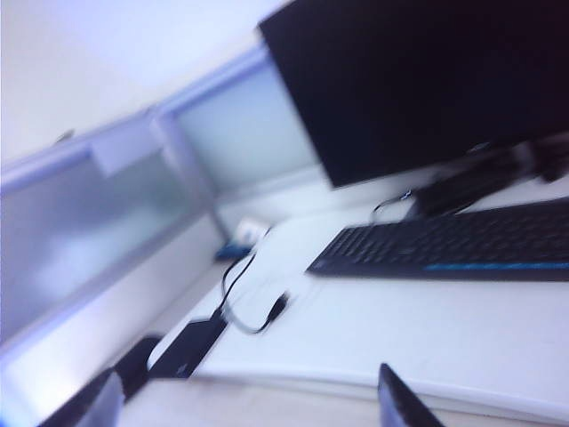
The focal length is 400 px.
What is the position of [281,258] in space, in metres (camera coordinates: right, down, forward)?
(-0.016, 0.091, 0.791)

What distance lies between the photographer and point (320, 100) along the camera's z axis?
68.9 centimetres

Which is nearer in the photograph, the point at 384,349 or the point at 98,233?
the point at 384,349

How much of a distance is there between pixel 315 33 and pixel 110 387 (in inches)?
25.05

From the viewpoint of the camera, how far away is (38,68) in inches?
45.46

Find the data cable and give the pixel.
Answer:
(278,307)

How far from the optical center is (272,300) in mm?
655

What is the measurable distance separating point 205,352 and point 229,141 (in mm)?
550

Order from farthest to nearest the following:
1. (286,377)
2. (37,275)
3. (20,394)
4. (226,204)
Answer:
(226,204)
(37,275)
(20,394)
(286,377)

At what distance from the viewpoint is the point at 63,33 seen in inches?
41.37

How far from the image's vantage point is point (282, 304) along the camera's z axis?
2.024ft

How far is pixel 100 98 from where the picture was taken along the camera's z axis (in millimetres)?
1107

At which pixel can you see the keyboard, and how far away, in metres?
(454, 240), 0.531 metres

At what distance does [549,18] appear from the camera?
0.468 m

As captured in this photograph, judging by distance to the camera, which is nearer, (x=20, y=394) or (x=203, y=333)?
(x=203, y=333)

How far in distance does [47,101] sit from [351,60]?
1.007m

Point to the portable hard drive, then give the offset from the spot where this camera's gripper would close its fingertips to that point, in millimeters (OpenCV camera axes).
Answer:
(185, 345), offset (-151, 168, 528)

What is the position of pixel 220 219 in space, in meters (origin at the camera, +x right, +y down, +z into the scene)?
(-0.193, 0.020, 1.133)

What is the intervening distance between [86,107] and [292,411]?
1.019 meters

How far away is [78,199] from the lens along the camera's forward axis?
0.872 m
